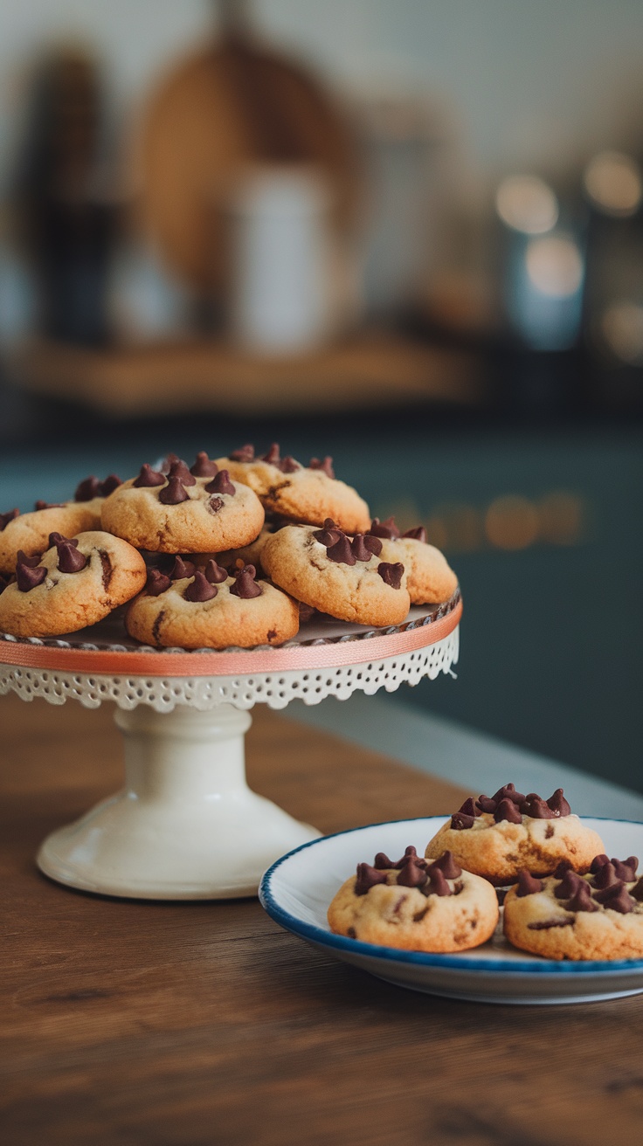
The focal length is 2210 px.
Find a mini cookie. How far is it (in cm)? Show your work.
Position in the image: (517, 837)
Endpoints: (434, 837), (599, 837)
Size in the image = 599 - 434 = 165 px
Real size ≈ 6.8 cm
Depth = focal length * real size / size in the image = 2210 * 6.8 / 165 = 91.1 cm
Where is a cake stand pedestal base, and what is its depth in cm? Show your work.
Position in the image: (176, 816)
Endpoints: (44, 873), (246, 784)
Size in the image = sqrt((246 - 44)^2 + (873 - 784)^2) = 221 px
Real size ≈ 9.9 cm
Depth = focal length * real size / size in the image = 2210 * 9.9 / 221 = 99.0 cm
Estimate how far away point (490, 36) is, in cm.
206.2
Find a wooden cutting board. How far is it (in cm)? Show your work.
Position in the image: (231, 139)
Endpoints: (155, 238), (300, 68)
Size in the image = sqrt((300 - 155)^2 + (238 - 68)^2) = 223 px
Real size ≈ 19.7 cm
Depth = focal length * real size / size in the image = 2210 * 19.7 / 223 = 195.2 cm
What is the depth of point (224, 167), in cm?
196.2
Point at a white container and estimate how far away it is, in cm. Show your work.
Position in the image: (280, 260)
Endpoints: (280, 352), (282, 166)
Size in the image = sqrt((282 - 280)^2 + (352 - 166)^2) = 186 px
Real size ≈ 16.4 cm
Depth = focal length * real size / size in the image = 2210 * 16.4 / 186 = 194.9 cm
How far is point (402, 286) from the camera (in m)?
2.054
